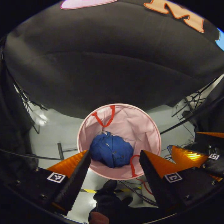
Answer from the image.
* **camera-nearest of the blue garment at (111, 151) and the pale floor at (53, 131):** the blue garment
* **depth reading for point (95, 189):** 52.3cm
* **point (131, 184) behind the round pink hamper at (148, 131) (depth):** 8.0cm
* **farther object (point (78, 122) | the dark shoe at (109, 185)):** point (78, 122)
